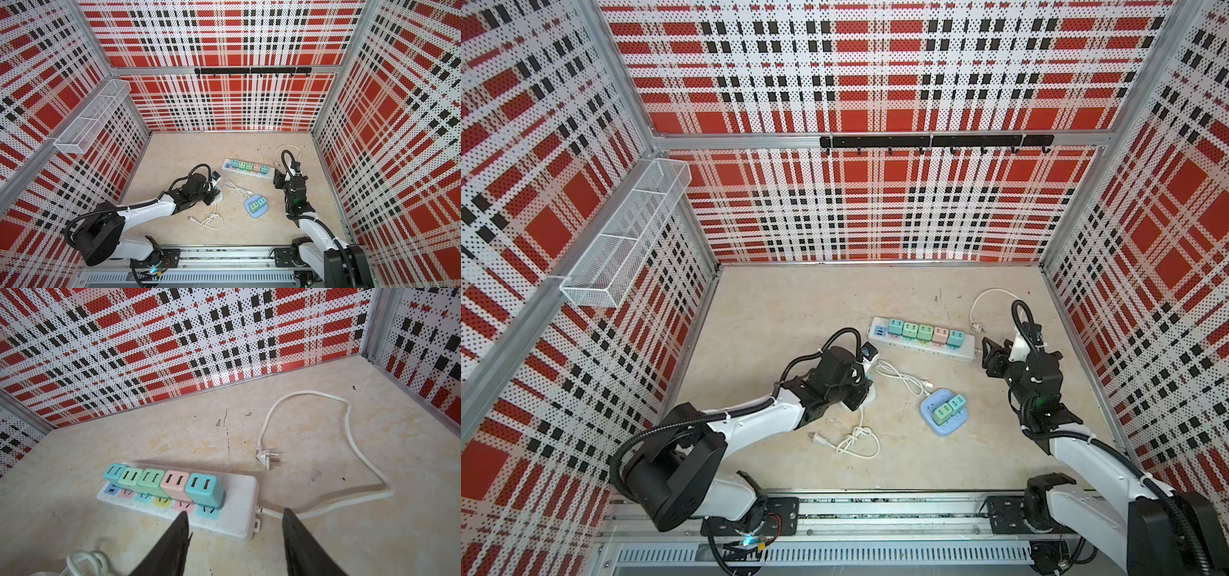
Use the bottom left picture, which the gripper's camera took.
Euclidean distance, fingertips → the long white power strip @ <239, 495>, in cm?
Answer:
13.8cm.
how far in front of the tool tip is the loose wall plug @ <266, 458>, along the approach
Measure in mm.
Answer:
147mm.
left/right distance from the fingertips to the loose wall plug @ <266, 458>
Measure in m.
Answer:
Right: 0.056m.
